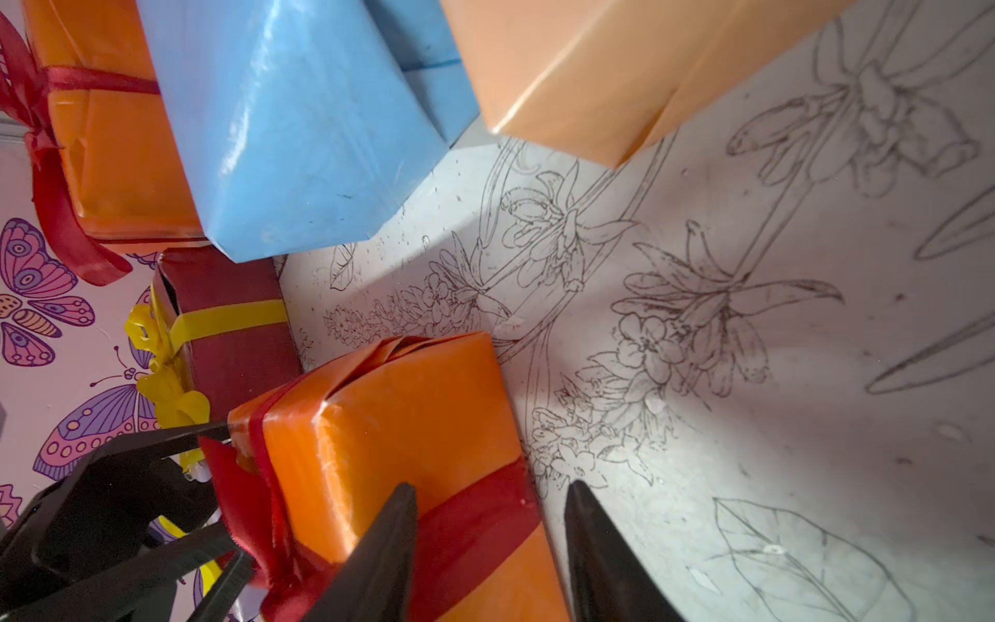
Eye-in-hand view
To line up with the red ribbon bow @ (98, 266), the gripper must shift left.
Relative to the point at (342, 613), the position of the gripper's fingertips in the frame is higher.
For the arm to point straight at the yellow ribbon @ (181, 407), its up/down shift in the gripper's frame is 8.3 centimeters down.
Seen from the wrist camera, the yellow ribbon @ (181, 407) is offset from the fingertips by 21.9 centimeters to the left.
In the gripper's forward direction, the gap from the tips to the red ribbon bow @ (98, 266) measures 15.6 centimeters.
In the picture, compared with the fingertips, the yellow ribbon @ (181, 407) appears higher.
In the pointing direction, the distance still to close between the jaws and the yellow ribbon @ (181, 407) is 12.6 centimeters.
